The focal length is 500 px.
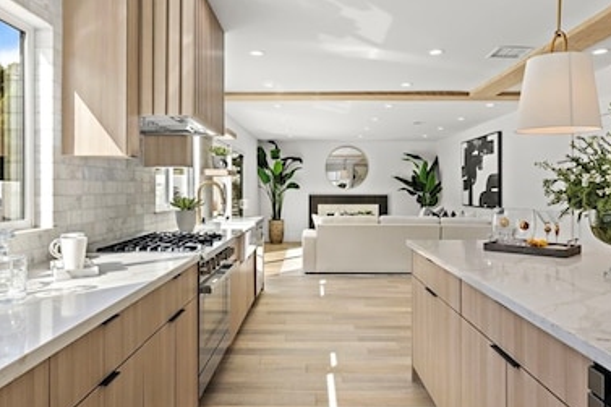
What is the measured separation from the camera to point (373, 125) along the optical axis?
9.24 meters

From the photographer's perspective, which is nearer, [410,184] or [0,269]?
[0,269]

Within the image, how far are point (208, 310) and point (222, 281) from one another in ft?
1.26

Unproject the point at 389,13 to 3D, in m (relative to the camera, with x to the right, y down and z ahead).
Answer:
(0.59, -1.34, 3.54)

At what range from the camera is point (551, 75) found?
235cm

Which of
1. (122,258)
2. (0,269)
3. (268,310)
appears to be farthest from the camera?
(268,310)

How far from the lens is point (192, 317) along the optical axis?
2523 millimetres

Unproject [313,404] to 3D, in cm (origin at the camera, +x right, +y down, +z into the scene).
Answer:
(5, 113, 285)

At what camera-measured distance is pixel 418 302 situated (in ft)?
9.92

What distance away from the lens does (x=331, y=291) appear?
5.95 m

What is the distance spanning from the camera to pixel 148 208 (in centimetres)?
376

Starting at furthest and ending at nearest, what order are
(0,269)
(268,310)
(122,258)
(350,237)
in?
(350,237) → (268,310) → (122,258) → (0,269)

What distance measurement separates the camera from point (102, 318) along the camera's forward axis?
143cm

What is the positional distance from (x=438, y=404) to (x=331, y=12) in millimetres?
2577

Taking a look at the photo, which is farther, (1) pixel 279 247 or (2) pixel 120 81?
(1) pixel 279 247

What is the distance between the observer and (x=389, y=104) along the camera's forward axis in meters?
6.89

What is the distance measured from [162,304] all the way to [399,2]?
2.47 meters

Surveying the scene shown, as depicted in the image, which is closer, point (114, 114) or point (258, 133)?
point (114, 114)

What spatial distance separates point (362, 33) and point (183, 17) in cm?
159

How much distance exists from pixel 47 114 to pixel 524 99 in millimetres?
2364

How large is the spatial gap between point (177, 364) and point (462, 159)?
8891mm

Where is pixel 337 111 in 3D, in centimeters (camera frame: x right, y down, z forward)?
(50, -142, 770)

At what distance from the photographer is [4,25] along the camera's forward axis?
234 centimetres
